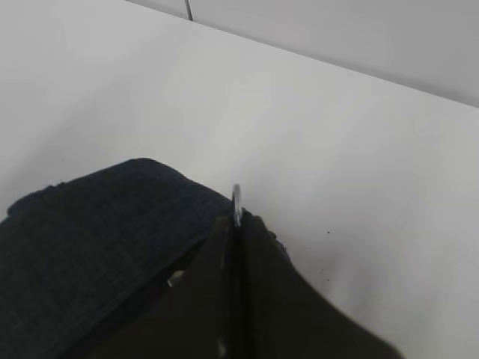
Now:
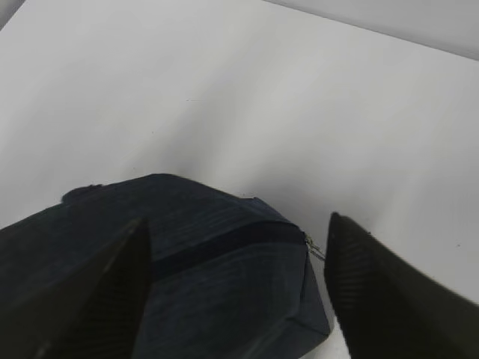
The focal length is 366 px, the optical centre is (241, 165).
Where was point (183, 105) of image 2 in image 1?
[125, 113]
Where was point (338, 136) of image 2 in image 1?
[289, 144]
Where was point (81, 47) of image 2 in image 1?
[0, 54]
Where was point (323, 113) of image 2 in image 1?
[273, 123]
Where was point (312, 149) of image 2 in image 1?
[265, 155]
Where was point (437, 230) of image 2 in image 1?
[388, 224]
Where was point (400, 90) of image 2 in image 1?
[340, 106]
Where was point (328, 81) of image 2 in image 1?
[275, 97]
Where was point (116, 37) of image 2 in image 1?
[44, 46]
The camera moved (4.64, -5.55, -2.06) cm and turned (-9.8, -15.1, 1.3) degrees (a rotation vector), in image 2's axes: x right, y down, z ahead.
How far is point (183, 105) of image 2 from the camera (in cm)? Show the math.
Match in image 1: (125, 113)
Lens distortion: small
With the camera's turn undone = (125, 113) rotated by (9.8, 15.1, -1.3) degrees = (221, 52)
Parallax in y = 52 − 105 = -53 px
Pixels from centre = 52 − 165 = -113 px
Depth = (focal length × move down − pixels from centre × move ahead) ÷ parallax = (366 × (-5.55) − (-113) × (-2.06)) ÷ (-53) = (-2031.3 − 232.78) ÷ (-53) = -2264.08 ÷ (-53) = 42.7 cm
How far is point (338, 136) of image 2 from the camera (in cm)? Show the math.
Match in image 1: (289, 144)
Lens distortion: small
With the camera's turn undone = (289, 144) rotated by (9.8, 15.1, -1.3) degrees = (395, 73)
Parallax in y = 73 − 136 = -63 px
Pixels from centre = 73 − 165 = -92 px
Depth = (focal length × move down − pixels from centre × move ahead) ÷ parallax = (366 × (-5.55) − (-92) × (-2.06)) ÷ (-63) = (-2031.3 − 189.52) ÷ (-63) = -2220.82 ÷ (-63) = 35.3 cm
